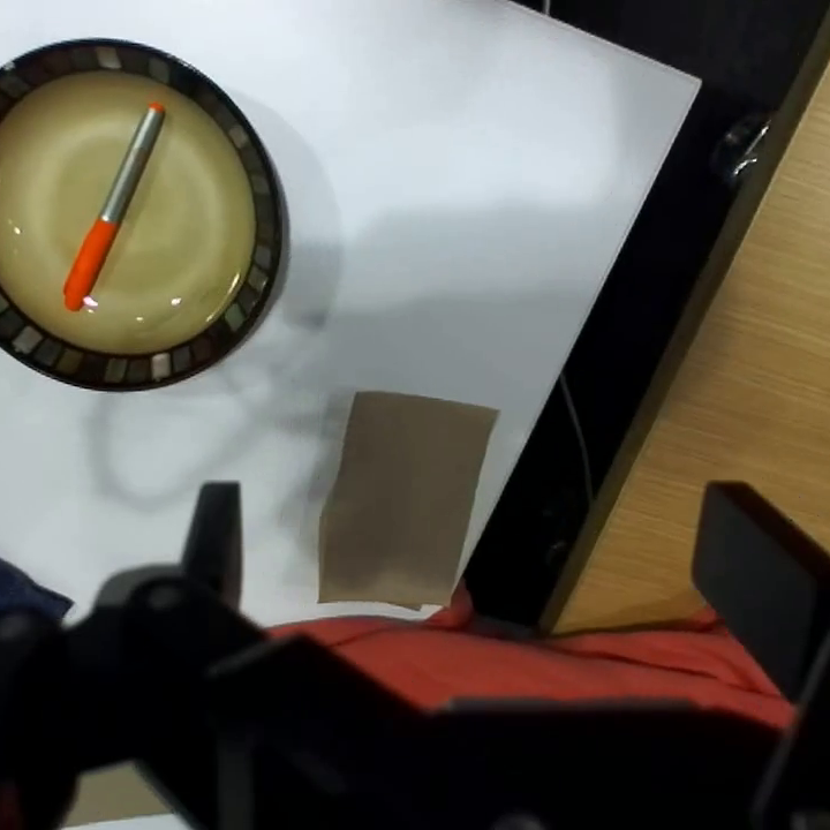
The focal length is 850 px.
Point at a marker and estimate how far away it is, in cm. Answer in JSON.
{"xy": [93, 251], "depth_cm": 52.9}
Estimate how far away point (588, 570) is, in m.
0.632
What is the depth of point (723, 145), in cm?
122.3
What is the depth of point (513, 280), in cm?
56.5
